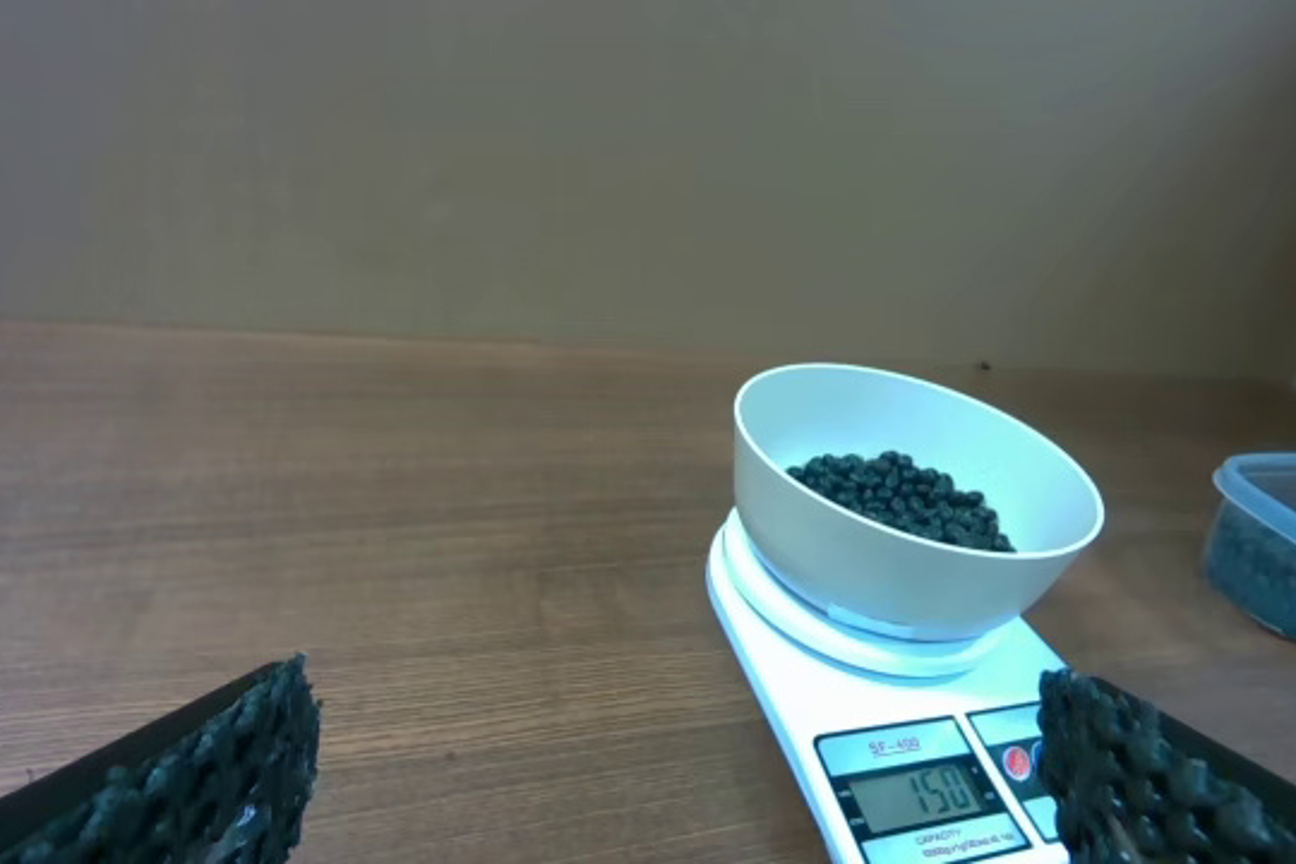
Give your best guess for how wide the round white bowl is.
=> It's about 0.135 meters across.
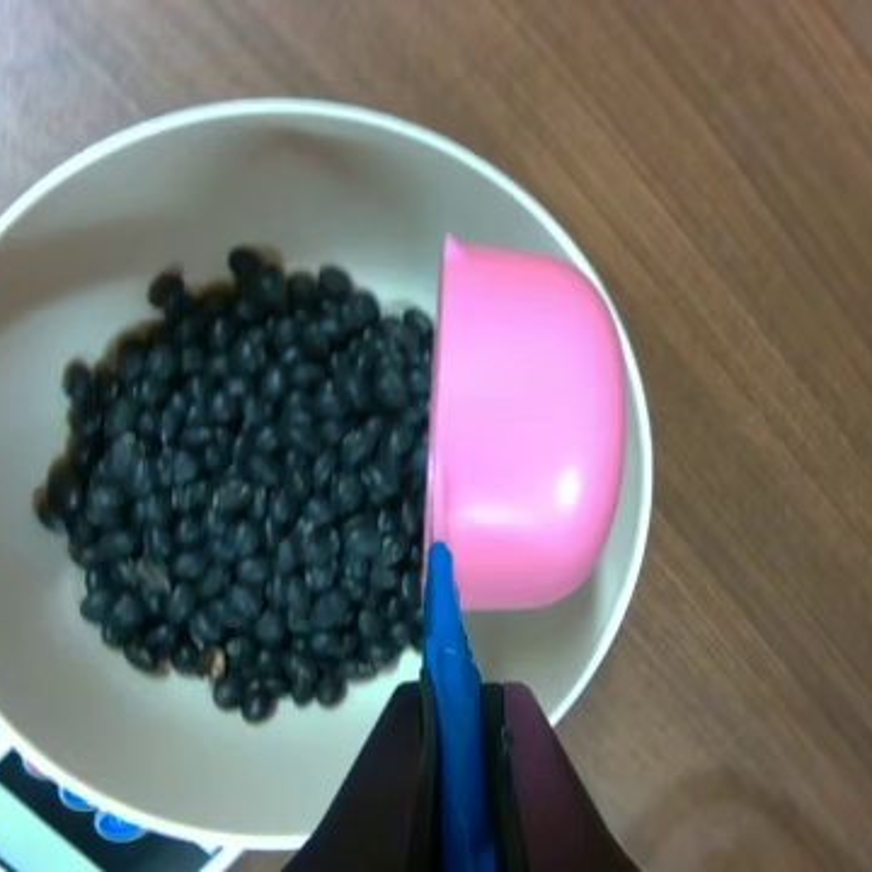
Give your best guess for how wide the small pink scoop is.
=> It's about 0.031 meters across.
